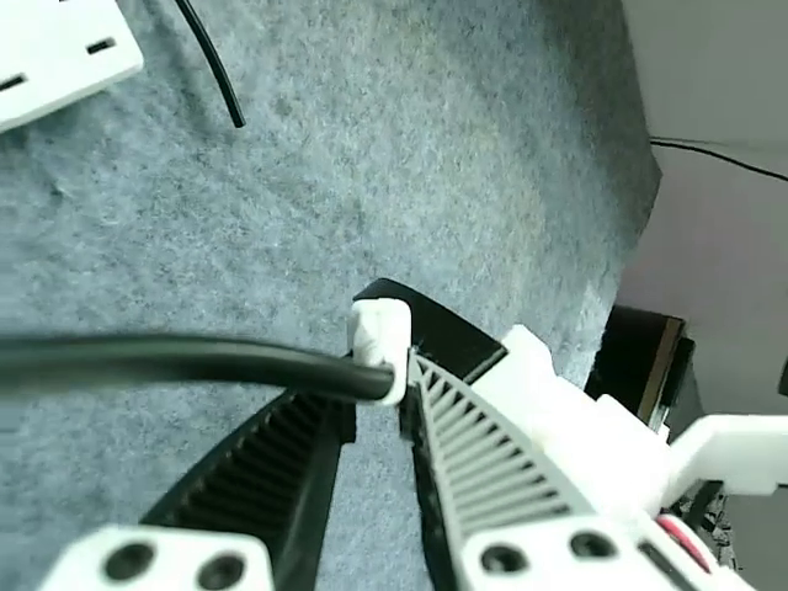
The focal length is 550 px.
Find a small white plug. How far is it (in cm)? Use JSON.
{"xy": [379, 330], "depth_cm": 11.5}
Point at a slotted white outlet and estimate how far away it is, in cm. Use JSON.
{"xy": [49, 54], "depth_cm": 12.5}
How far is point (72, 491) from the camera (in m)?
0.18
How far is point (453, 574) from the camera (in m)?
0.07
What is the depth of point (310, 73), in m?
0.22
